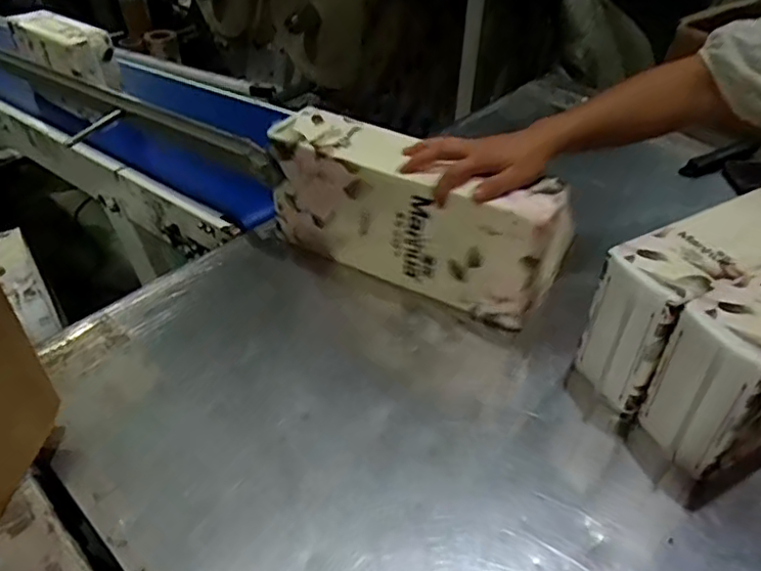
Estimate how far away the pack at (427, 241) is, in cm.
74.4
